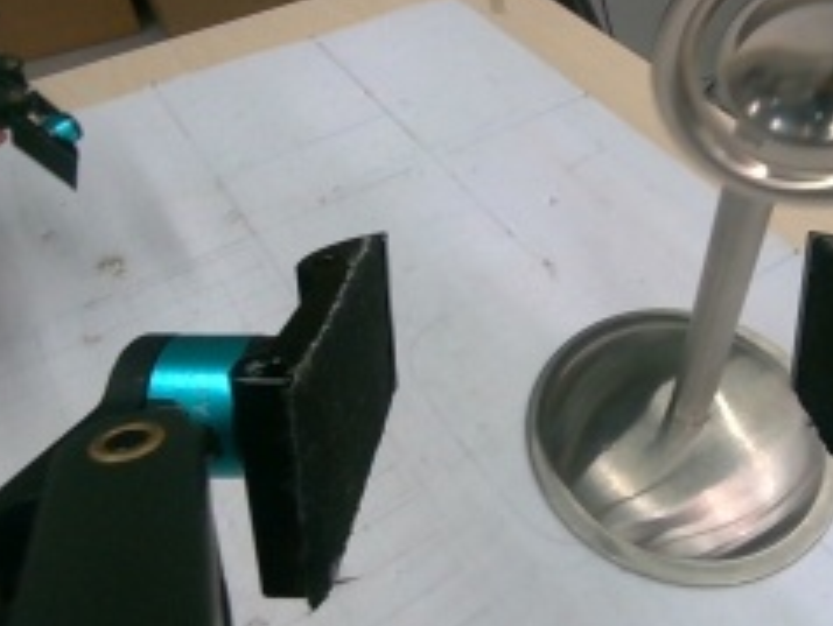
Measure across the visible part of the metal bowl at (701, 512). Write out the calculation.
Real size ≈ 14.0 cm
Opposite edges: (612, 321), (742, 580)
Size in pixels = √((742 − 612)² + (580 − 321)²) = 290 px
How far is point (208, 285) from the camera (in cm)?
42.8
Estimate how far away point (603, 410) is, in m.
0.360
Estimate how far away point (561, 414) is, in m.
0.362
